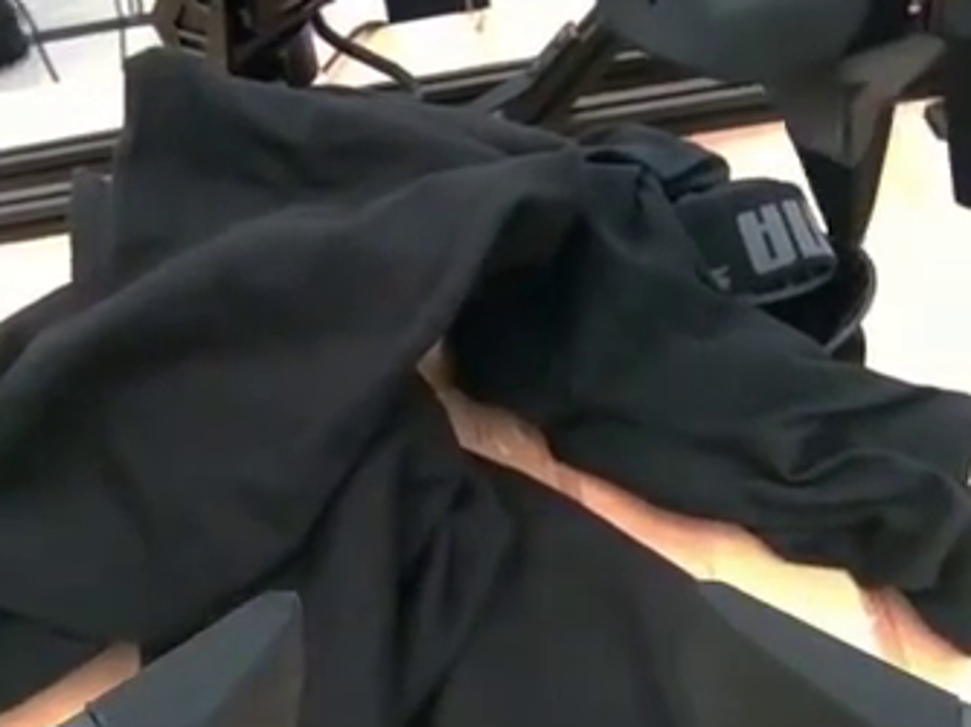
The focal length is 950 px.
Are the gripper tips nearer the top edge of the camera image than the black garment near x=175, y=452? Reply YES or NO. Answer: NO
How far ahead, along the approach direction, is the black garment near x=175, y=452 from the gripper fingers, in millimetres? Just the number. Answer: 203
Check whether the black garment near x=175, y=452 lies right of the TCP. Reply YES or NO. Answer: NO
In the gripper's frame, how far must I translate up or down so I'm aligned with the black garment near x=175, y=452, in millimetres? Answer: 48 down
